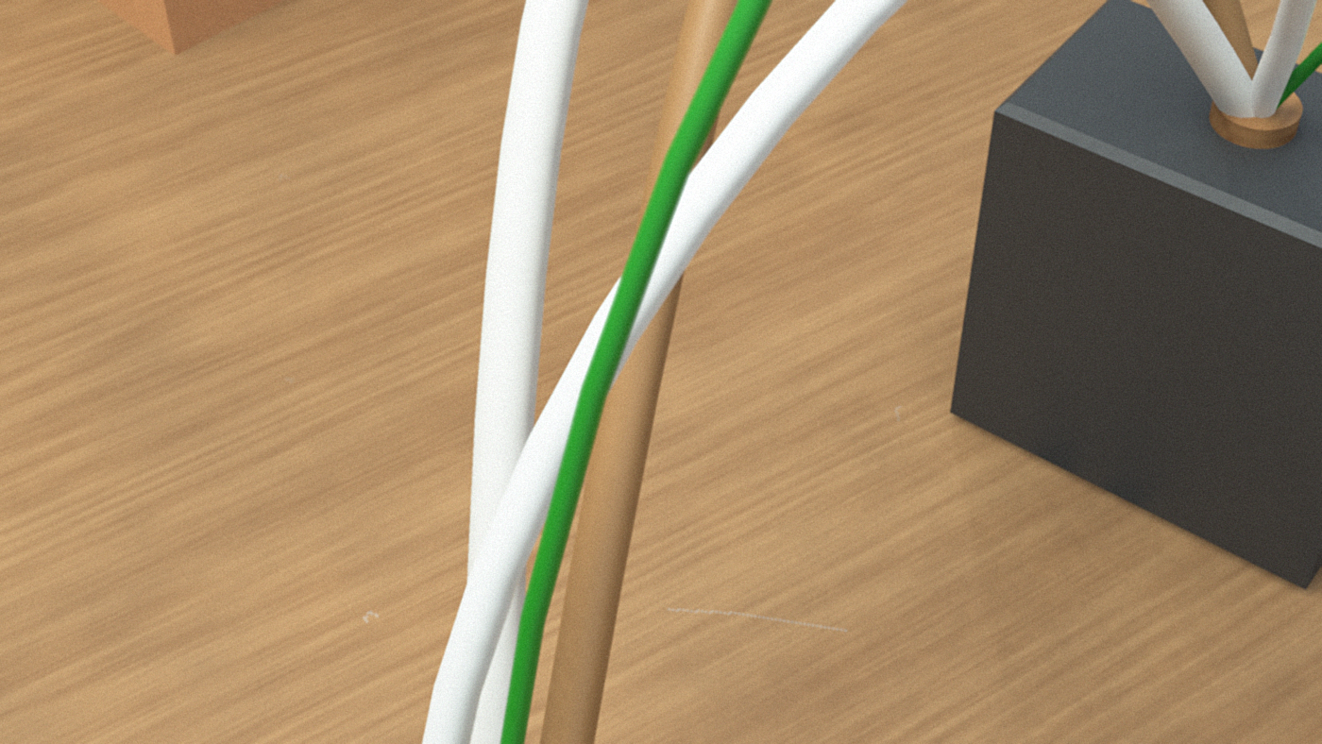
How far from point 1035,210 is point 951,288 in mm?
94

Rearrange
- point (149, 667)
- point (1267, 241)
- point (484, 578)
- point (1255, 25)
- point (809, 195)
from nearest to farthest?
1. point (484, 578)
2. point (1267, 241)
3. point (149, 667)
4. point (809, 195)
5. point (1255, 25)

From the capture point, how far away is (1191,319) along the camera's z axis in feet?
1.419

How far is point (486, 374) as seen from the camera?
11.38 inches

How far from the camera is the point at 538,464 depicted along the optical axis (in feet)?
0.868

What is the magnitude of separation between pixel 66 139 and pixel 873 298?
241 millimetres

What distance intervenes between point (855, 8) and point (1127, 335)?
20.7 cm

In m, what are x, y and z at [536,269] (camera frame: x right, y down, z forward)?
(-0.018, -0.015, 0.287)

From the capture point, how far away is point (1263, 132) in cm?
41.7

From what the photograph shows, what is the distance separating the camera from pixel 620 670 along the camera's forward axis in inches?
17.53

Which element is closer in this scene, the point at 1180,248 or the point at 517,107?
the point at 517,107

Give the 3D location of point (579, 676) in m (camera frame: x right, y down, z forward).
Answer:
(-0.012, 0.046, 0.298)

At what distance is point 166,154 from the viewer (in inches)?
22.68

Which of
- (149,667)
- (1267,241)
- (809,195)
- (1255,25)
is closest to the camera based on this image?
(1267,241)

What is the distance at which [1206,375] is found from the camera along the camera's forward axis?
1.441ft

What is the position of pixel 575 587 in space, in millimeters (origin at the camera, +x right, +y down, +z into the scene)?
(-13, 32, 296)

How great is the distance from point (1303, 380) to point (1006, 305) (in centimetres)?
7.2

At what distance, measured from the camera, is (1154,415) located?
17.96 inches

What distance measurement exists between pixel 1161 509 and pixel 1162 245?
0.077m

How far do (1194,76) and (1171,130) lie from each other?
0.069 ft

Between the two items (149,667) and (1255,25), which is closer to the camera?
(149,667)

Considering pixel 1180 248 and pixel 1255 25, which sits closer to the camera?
pixel 1180 248

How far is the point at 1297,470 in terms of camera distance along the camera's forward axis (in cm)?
43.9
